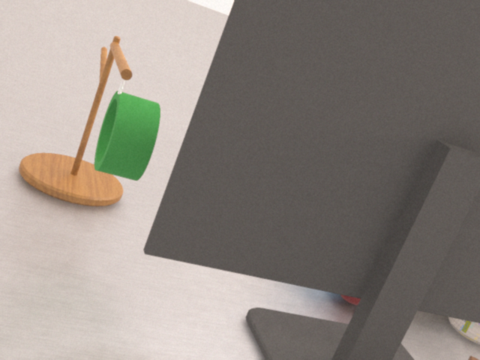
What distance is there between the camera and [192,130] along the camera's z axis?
0.60 meters

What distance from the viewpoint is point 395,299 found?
27.90 inches

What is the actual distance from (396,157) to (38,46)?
1.31m

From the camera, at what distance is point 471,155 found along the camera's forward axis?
0.66 m

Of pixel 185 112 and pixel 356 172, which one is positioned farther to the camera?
pixel 185 112

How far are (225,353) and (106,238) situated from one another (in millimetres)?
237

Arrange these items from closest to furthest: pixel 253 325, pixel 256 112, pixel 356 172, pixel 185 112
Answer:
pixel 256 112 < pixel 356 172 < pixel 253 325 < pixel 185 112

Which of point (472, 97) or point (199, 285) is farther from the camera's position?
point (199, 285)

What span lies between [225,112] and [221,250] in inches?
5.53

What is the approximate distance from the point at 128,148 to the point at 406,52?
0.31 metres

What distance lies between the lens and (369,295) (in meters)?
0.71

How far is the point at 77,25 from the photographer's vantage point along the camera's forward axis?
7.429 ft

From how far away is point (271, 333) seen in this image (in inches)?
29.80

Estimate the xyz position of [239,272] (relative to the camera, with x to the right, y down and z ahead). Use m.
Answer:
(0.000, 0.093, 0.674)

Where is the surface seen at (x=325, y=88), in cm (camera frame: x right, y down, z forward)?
(7.9, -8.4, 62.1)

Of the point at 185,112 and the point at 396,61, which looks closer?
the point at 396,61

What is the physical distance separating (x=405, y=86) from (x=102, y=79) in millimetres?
450

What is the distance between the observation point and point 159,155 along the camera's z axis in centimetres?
125.4

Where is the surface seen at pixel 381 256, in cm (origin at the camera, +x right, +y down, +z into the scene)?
(15.0, 8.1, 71.2)

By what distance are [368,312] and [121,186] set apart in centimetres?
44.2

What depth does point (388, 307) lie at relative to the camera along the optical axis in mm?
710

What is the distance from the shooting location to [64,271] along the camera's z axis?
73.5 cm

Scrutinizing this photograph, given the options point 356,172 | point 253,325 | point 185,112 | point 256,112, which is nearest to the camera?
point 256,112
